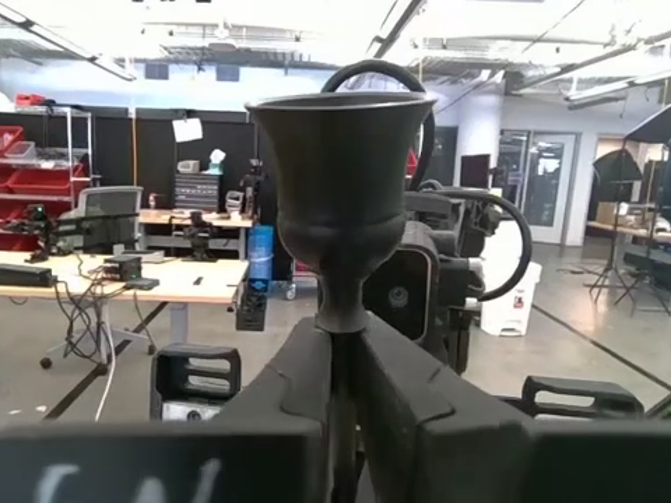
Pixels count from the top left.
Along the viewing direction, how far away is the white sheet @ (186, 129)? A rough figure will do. around 446 centimeters
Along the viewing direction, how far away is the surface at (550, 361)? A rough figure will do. around 338 centimeters
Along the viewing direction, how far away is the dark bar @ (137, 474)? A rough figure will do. around 3 centimeters
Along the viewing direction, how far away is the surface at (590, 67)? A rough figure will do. around 548 centimeters
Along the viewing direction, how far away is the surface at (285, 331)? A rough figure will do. around 343 centimeters
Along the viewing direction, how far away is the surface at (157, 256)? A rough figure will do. around 236 centimeters
